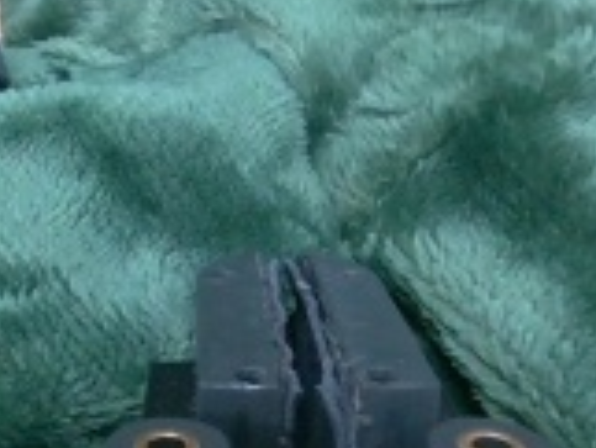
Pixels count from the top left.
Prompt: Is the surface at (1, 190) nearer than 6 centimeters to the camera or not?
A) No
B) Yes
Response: A) No

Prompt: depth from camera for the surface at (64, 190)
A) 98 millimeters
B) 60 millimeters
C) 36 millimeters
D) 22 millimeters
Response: A) 98 millimeters

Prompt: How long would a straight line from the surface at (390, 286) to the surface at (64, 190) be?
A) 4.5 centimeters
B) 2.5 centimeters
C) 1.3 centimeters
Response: A) 4.5 centimeters

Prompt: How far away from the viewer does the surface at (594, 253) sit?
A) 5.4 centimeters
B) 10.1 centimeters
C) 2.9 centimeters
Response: B) 10.1 centimeters

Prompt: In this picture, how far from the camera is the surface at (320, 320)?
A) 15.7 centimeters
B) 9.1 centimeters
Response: B) 9.1 centimeters

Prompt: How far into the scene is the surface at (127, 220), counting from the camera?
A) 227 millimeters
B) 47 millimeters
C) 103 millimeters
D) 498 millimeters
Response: C) 103 millimeters

